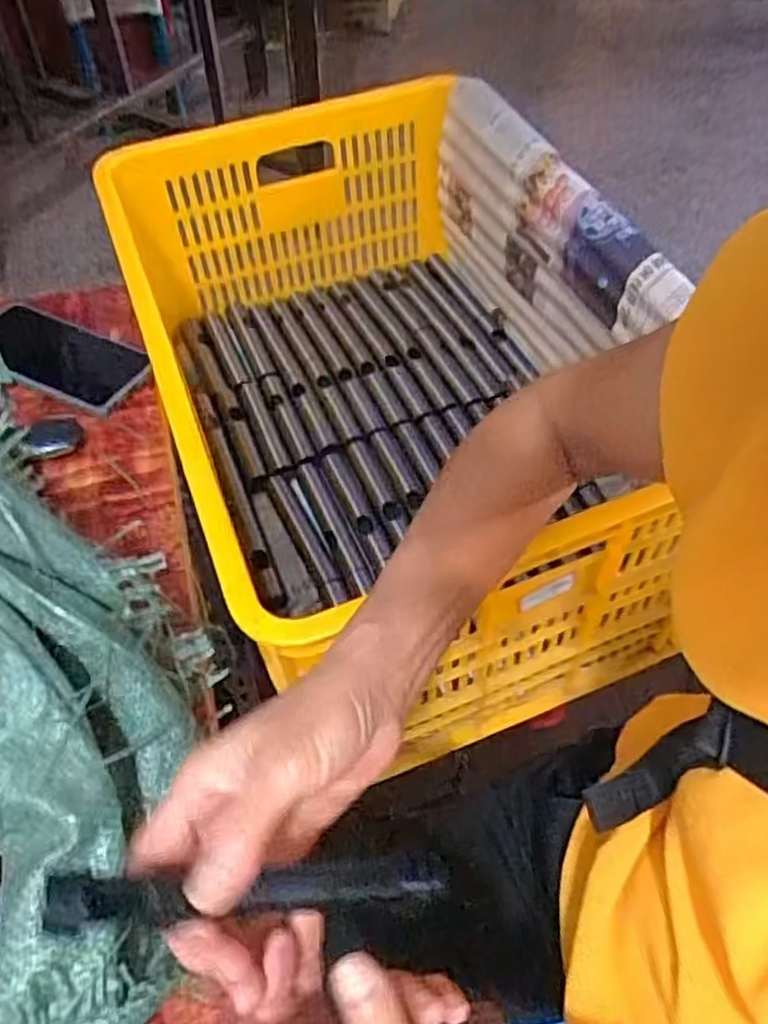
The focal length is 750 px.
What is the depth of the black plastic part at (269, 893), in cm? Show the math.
Endpoints: (43, 903), (448, 875)
Physical span ≈ 15.0 cm
Apparent span = √((448 - 43)² + (903 - 875)²) = 406 px
Distance from the camera = focal length × physical span / apparent span = 750 × 15.0 / 406 = 27.7 cm
